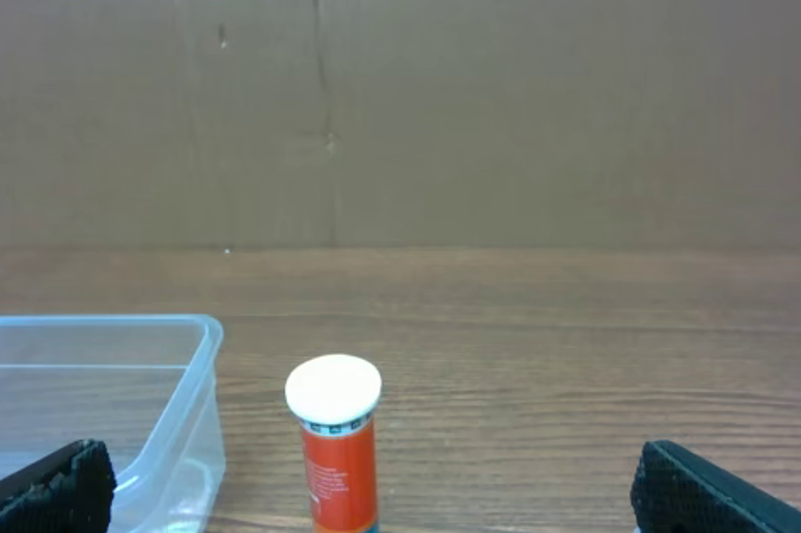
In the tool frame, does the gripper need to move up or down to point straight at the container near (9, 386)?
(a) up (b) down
b
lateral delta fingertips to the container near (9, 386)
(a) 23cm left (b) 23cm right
a
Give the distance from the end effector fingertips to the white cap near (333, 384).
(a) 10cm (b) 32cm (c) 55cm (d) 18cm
a
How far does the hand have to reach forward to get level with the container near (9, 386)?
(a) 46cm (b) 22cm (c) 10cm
b
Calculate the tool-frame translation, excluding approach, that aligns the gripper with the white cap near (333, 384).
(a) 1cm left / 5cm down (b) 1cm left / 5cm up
a
